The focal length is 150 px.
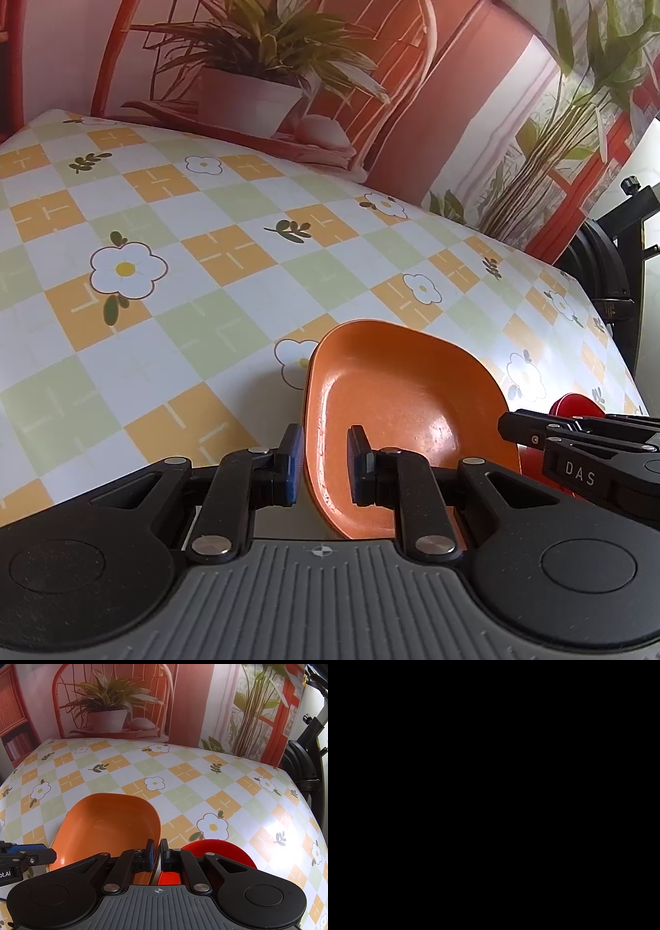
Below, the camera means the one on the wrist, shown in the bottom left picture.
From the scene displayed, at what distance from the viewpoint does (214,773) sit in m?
0.334

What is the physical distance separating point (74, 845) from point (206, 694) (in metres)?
0.524

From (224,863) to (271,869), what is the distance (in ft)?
0.670

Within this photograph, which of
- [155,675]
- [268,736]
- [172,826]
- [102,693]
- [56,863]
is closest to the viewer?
[56,863]

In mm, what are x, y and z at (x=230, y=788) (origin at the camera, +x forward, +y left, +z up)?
(305, -161, 40)

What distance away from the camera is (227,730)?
46.5 centimetres

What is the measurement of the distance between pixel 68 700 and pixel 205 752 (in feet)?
1.600

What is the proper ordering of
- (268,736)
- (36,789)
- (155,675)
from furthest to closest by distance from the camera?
1. (268,736)
2. (155,675)
3. (36,789)

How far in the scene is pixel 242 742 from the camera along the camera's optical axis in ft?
1.604

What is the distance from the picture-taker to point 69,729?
463mm

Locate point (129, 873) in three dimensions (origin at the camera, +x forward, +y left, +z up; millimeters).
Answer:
(71, 14, -34)

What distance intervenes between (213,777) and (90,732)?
467mm

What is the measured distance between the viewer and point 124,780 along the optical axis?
302mm

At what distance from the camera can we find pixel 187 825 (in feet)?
0.799

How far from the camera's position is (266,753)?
0.490 m

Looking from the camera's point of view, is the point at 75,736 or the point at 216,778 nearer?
the point at 216,778

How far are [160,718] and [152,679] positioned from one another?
14.7 centimetres

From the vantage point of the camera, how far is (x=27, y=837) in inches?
8.04

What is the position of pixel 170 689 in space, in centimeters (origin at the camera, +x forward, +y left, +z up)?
(36.9, -4.0, 36.2)

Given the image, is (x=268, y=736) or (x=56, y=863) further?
(x=268, y=736)

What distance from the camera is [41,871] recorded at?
17.3 cm

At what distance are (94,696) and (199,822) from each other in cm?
49.1

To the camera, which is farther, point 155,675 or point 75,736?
point 75,736
